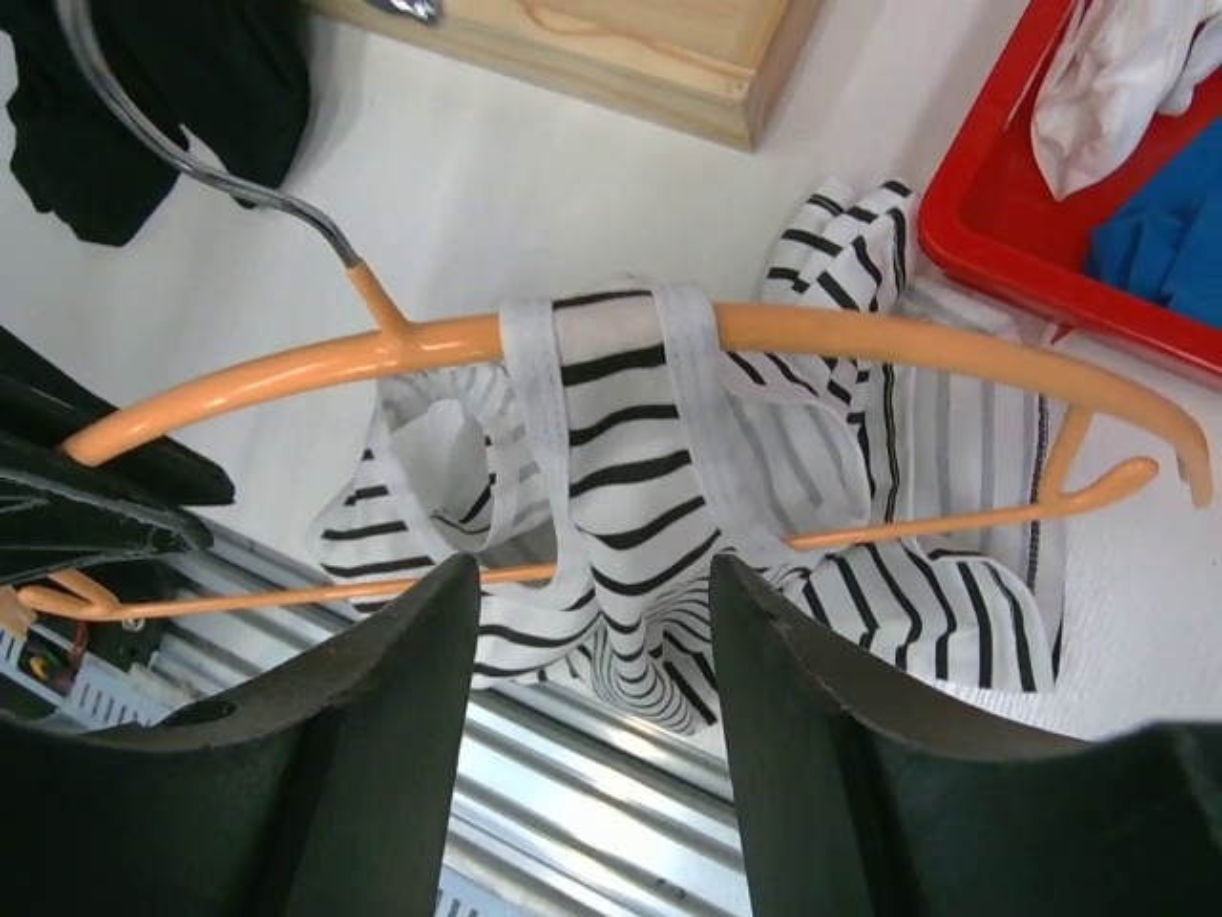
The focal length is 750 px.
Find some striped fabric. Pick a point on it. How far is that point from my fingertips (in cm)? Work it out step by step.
Where the fingertips would meet: pixel (591, 566), depth ≈ 14.9 cm
Striped fabric: pixel (625, 449), depth ≈ 17.3 cm
Ahead = object depth − fingertip depth = 17.3 − 14.9 = 2.4 cm
Right of the fingertips ≈ 0.7 cm
Down from the fingertips ≈ -2.4 cm
Total distance = √(ahead² + right² + down²) = √(2.4² + 0.7² + (-2.4)²) = 3.5 cm
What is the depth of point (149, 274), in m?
0.495
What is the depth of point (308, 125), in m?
0.465
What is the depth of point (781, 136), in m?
0.381
